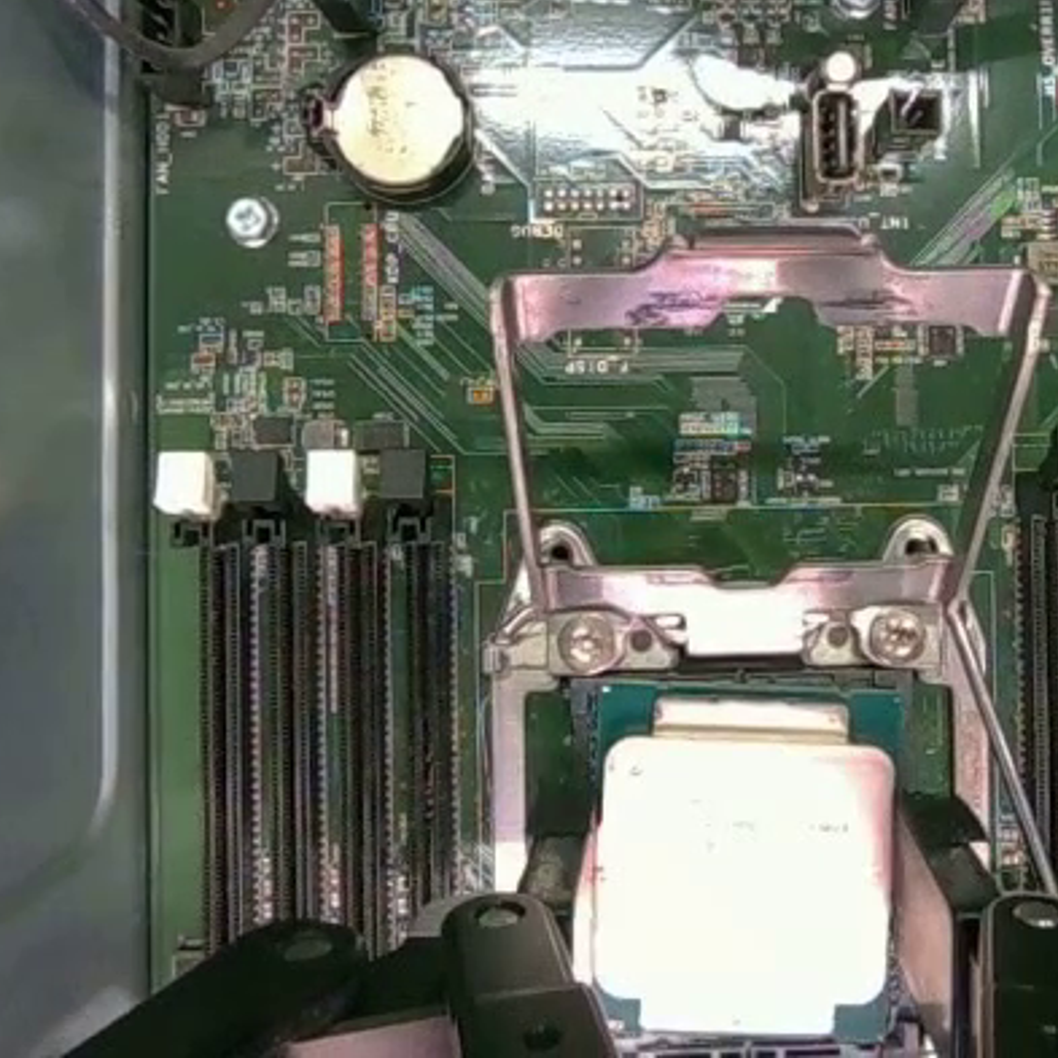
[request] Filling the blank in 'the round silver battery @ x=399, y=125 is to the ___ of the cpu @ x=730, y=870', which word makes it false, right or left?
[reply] Right.
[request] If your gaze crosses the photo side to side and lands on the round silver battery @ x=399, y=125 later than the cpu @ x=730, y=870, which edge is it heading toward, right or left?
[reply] Left.
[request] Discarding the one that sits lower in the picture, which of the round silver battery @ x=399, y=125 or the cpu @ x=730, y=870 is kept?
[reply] The round silver battery.
